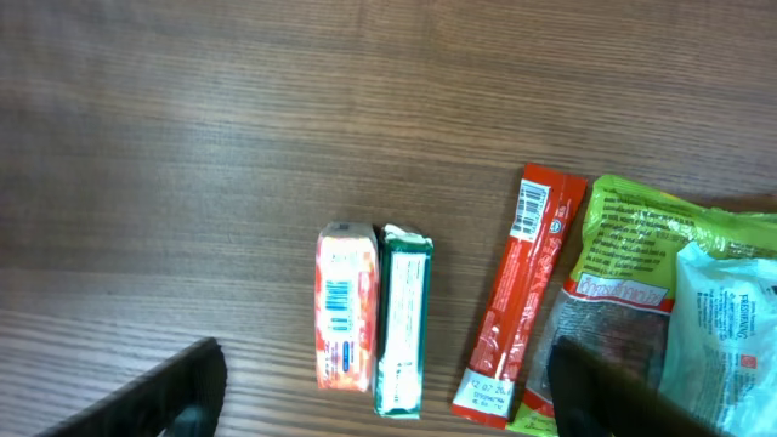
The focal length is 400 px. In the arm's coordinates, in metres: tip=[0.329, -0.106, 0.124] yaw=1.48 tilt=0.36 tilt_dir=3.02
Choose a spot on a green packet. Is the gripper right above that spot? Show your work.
Green packet: at (406, 250)
Spot straight below the gripper: (385, 268)
Error right in the image ≈ 0.010 m
Error up in the image ≈ 0.009 m
Image right, in the arm's axes = (cos(yaw), sin(yaw)) = (cos(1.48), sin(1.48)) = (0.091, 0.996)
Image up, in the arm's axes = (-sin(yaw), cos(yaw)) = (-0.996, 0.091)
Move = error right · image right + error up · image up = 0.010 · (0.091, 0.996) + 0.009 · (-0.996, 0.091) = (-0.008, 0.011) m
Goal = tip + move = (0.329, -0.106) + (-0.008, 0.011) = (0.321, -0.095) m
Distance to move = √((-0.008)² + 0.011²) = 0.014 m
Lined up (within 0.02 m)? 0.014 < 0.02, so yes
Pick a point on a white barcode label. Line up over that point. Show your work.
White barcode label: at (532, 196)
Spot straight below the gripper: (385, 268)
Error right in the image ≈ 0.082 m
Error up in the image ≈ 0.036 m
Image right, in the arm's axes = (cos(yaw), sin(yaw)) = (cos(1.48), sin(1.48)) = (0.091, 0.996)
Image up, in the arm's axes = (-sin(yaw), cos(yaw)) = (-0.996, 0.091)
Move = error right · image right + error up · image up = 0.082 · (0.091, 0.996) + 0.036 · (-0.996, 0.091) = (-0.028, 0.085) m
Goal = tip + move = (0.329, -0.106) + (-0.028, 0.085) = (0.301, -0.021) m
Distance to move = √((-0.028)² + 0.085²) = 0.089 m
Lined up to begin with (within 0.02 m)? 0.089 ≥ 0.02, so no
